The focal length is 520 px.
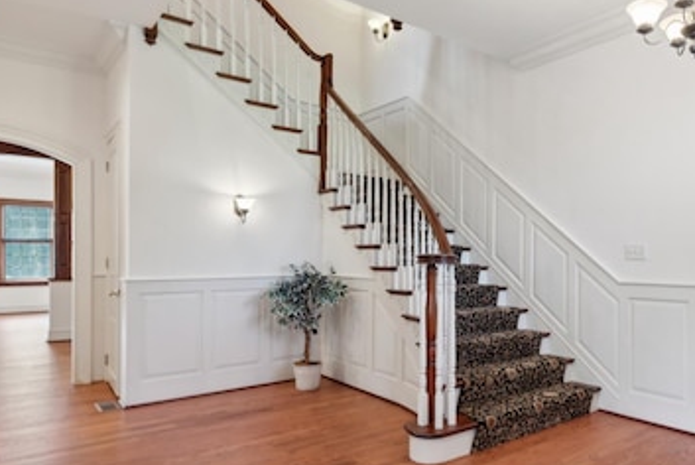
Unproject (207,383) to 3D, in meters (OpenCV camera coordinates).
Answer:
(-1.17, 1.34, 4.85)

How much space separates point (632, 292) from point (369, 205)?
8.28 ft

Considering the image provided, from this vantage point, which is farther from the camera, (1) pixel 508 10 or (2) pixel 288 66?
(2) pixel 288 66

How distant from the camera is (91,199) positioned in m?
5.58

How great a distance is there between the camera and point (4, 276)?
1246cm

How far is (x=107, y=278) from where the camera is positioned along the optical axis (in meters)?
5.47

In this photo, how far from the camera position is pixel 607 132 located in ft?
12.1

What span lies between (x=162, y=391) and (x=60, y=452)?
1.13 m

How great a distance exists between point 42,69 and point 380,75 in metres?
3.41

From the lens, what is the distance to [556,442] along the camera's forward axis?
313 cm

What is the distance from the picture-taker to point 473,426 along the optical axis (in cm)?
308

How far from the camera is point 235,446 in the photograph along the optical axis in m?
3.47

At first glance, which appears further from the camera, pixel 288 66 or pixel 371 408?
pixel 288 66

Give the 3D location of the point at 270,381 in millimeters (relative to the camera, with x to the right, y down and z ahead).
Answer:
(-674, 1425, 5123)

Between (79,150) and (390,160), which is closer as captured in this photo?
(390,160)

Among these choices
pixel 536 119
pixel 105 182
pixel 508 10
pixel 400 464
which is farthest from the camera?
pixel 105 182

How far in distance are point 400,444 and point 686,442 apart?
6.08ft

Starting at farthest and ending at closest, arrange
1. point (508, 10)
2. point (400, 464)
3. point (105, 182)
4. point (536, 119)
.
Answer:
point (105, 182) > point (536, 119) > point (508, 10) > point (400, 464)

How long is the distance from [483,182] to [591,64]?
4.78ft

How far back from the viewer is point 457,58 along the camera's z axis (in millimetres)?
5259

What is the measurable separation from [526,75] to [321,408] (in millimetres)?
3310

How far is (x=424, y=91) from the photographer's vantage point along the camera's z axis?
5716 millimetres

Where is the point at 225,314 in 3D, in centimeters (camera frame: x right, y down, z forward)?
(-105, 75, 500)
